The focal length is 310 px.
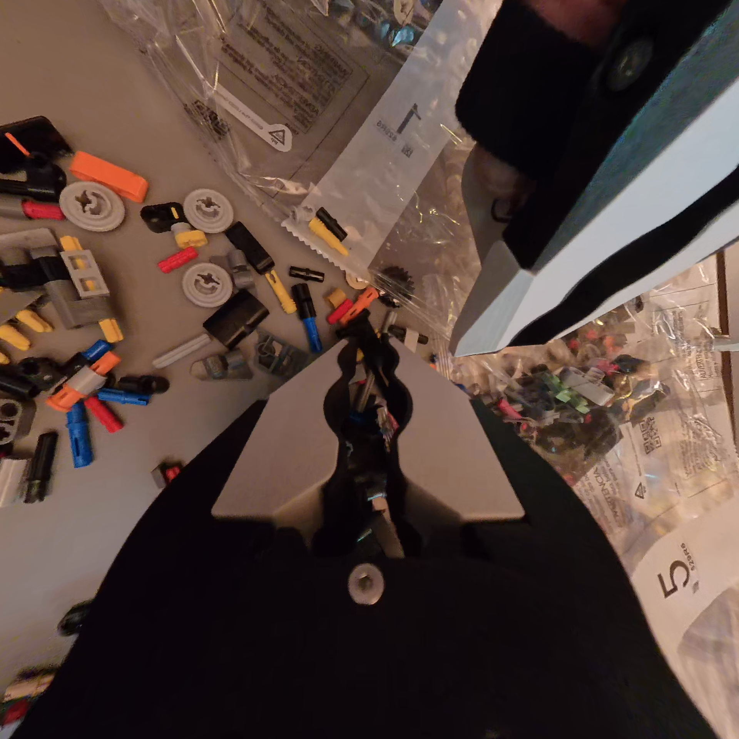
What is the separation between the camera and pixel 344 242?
142mm

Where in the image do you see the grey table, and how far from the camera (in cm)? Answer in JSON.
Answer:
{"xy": [80, 540], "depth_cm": 11.7}

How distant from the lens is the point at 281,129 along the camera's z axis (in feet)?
0.477

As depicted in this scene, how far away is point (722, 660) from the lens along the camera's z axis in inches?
7.67

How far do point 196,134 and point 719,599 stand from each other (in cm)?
39.2

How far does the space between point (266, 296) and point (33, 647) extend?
0.509ft

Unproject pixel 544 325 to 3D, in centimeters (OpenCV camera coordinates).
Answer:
(7.2, -1.8, 12.8)

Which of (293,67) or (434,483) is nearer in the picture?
(434,483)

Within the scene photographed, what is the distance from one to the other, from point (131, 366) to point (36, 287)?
3.8 cm

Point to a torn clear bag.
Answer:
(360, 160)

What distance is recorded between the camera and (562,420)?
15.5 cm

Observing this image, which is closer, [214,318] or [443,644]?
[443,644]

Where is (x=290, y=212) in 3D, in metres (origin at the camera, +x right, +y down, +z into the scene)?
(-0.035, -0.069, 0.136)

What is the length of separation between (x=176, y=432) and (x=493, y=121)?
0.150 metres

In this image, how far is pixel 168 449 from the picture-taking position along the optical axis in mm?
128

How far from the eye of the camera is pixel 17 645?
0.109 metres

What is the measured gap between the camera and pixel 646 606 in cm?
12.3

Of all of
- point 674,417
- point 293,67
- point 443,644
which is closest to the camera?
point 443,644

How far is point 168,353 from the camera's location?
0.125 meters
